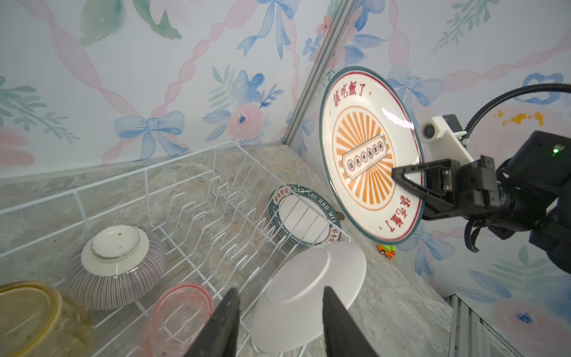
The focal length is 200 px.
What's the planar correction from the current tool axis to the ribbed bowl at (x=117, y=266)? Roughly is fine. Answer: The sideways and vertical offset from the gripper's axis to the ribbed bowl at (x=117, y=266) is 20 cm to the left and 11 cm down.
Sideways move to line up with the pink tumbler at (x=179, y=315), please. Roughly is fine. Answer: Estimate: 10 cm to the left.
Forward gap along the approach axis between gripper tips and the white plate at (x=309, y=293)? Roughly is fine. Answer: Around 10 cm forward.
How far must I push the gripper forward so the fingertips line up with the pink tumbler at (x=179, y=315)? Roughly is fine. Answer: 7 cm from the fingertips.
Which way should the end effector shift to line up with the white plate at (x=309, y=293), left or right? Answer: The white plate at (x=309, y=293)? right.
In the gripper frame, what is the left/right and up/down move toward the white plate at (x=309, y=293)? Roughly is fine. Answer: The gripper should go 4 cm to the right and 14 cm down.
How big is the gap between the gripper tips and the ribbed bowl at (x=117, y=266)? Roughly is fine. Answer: approx 25 cm
